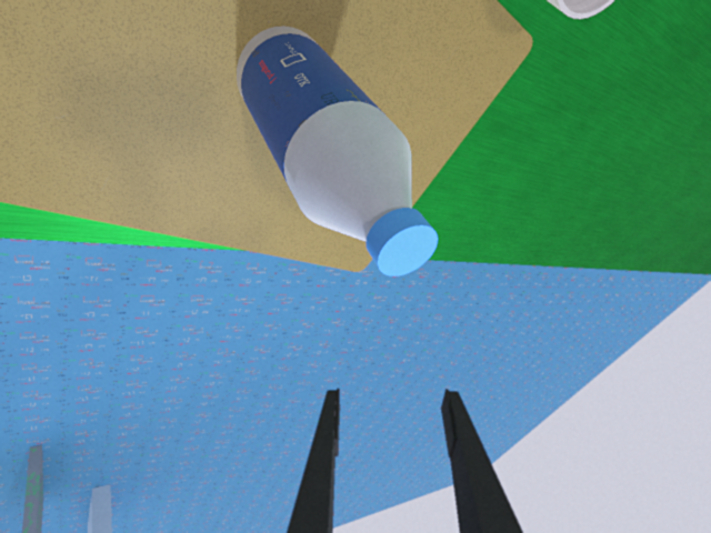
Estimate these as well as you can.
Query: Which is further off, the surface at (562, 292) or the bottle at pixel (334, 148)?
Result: The surface at (562, 292)
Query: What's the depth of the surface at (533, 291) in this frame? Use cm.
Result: 242.0 cm
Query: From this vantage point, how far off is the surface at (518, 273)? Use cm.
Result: 219.7 cm
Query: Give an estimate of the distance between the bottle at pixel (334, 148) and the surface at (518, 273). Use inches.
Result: 85.5 in
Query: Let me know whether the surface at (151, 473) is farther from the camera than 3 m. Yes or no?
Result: No
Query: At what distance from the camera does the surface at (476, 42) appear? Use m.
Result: 0.359 m
